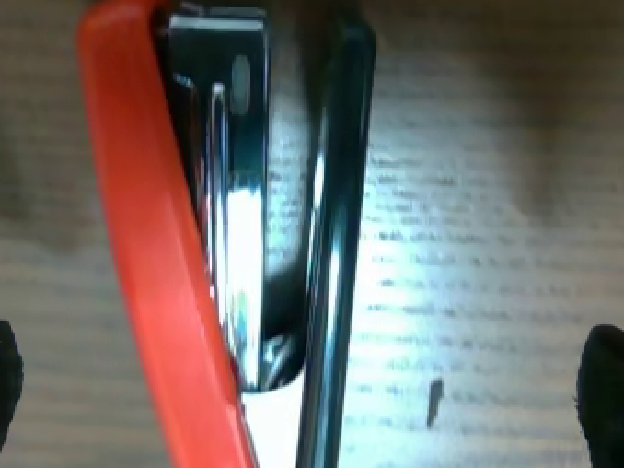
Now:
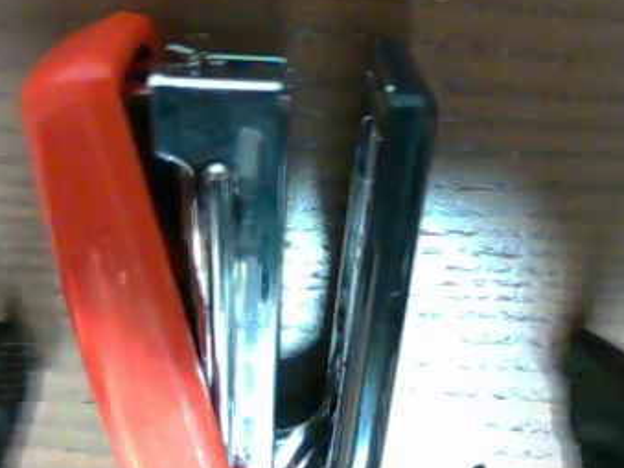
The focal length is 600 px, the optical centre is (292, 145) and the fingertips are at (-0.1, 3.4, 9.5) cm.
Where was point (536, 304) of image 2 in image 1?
[473, 227]
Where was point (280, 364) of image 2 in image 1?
[265, 287]
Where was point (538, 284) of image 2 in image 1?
[473, 208]
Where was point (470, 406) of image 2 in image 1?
[426, 323]
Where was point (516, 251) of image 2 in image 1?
[454, 179]
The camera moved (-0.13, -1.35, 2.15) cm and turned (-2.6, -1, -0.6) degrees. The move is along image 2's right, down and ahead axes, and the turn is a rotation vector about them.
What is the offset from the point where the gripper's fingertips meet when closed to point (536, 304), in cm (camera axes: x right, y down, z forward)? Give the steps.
Match in image 1: (473, 227)
Lens distortion: small
Corrected for the turn = (473, 227) rotated by (2.6, 1, 0.6) degrees = (483, 202)
Parallax in y = 202 - 304 = -102 px
Pixels from centre = 202 - 145 = 57 px
Depth = (focal length * move down - pixels from centre * move ahead) / parallax = (600 * (-1.35) - 57 * 2.15) / (-102) = (-810 - 122.55) / (-102) = -932.55 / (-102) = 9.1 cm
Right of the camera = (x - centre x) * depth / focal length = (536 - 292) * 9.1 / 600 = 3.7 cm
Down from the camera = (y - centre y) * depth / focal length = (304 - 145) * 9.1 / 600 = 2.4 cm
Offset = (right, down, depth) - fingertips = (3.7, 2.4, 9.1) - (-0.1, 3.4, 9.5) = (3.8, -1.0, -0.4) cm
Would closing now pinch that exact spot? maybe
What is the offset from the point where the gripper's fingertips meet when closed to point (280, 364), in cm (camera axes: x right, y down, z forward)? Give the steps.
Match in image 1: (265, 287)
Lens distortion: small
Corrected for the turn = (265, 287) rotated by (2.6, 1, 0.6) degrees = (274, 258)
Parallax in y = 258 - 364 = -106 px
Pixels from centre = 258 - 145 = 113 px
Depth = (focal length * move down - pixels from centre * move ahead) / parallax = (600 * (-1.35) - 113 * 2.15) / (-106) = (-810 - 242.95) / (-106) = -1052.95 / (-106) = 9.9 cm
Right of the camera = (x - centre x) * depth / focal length = (280 - 292) * 9.9 / 600 = -0.2 cm
Down from the camera = (y - centre y) * depth / focal length = (364 - 145) * 9.9 / 600 = 3.6 cm
Offset = (right, down, depth) - fingertips = (-0.2, 3.6, 9.9) - (-0.1, 3.4, 9.5) = (-0.1, 0.2, 0.4) cm
Would closing now pinch that exact spot? yes
